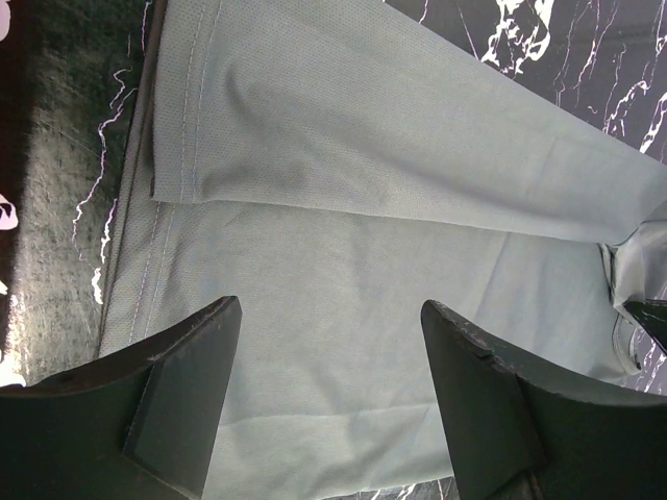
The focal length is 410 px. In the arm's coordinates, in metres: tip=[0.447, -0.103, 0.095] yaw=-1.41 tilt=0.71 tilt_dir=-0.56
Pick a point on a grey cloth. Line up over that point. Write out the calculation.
Grey cloth: pixel (362, 198)
Where the gripper would land: (255, 242)
Gap right in the image ≈ 0.064 m
Gap up in the image ≈ 0.018 m
Image right, in the arm's axes = (cos(yaw), sin(yaw)) = (cos(-1.41), sin(-1.41)) = (0.160, -0.987)
Image up, in the arm's axes = (-sin(yaw), cos(yaw)) = (0.987, 0.160)
Move = gap right · image right + gap up · image up = 0.064 · (0.160, -0.987) + 0.018 · (0.987, 0.160) = (0.028, -0.060) m
New position = tip + move = (0.447, -0.103) + (0.028, -0.060) = (0.475, -0.163) m
Length of the move = √(0.028² + (-0.060)²) = 0.066 m
Lined up to begin with (within 0.02 m)? 0.066 ≥ 0.02, so no
